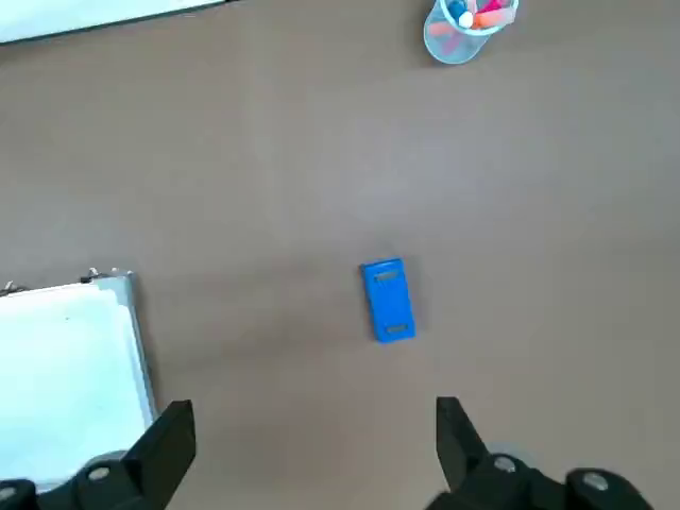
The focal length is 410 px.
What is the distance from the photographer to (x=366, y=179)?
56.4cm

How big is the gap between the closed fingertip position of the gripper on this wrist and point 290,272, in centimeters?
42.6

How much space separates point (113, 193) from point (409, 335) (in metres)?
0.452

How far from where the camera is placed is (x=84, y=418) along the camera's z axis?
0.588m

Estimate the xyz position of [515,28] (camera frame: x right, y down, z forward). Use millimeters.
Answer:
(233, -305, 544)

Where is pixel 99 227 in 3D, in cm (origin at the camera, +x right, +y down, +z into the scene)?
(-33.9, -4.1, 57.2)

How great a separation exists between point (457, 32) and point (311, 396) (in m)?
0.507

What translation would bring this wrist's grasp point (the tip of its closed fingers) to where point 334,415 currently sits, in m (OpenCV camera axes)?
(-0.002, 0.177, 0.440)

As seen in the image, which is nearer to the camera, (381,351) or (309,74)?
(309,74)

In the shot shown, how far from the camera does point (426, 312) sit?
0.582 m

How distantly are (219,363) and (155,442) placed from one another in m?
0.503

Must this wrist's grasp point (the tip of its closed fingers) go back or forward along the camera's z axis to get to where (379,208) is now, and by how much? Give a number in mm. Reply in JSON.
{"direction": "forward", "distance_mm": 412}

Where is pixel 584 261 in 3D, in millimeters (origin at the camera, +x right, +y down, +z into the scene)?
(342, 7, 573)

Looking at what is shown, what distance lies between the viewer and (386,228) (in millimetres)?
571

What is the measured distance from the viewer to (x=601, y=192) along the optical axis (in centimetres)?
56.4

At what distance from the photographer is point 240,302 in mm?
581

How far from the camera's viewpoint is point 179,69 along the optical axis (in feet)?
1.807

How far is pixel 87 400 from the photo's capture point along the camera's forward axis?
58.6 centimetres

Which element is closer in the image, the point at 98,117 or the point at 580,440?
the point at 98,117

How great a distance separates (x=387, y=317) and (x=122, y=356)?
37.7cm

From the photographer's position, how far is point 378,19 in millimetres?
543

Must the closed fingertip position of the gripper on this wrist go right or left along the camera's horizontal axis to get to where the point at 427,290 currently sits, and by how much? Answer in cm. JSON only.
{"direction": "right", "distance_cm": 13.0}

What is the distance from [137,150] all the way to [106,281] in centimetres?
18.5

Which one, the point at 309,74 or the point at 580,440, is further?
the point at 580,440

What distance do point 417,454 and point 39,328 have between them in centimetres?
56.9
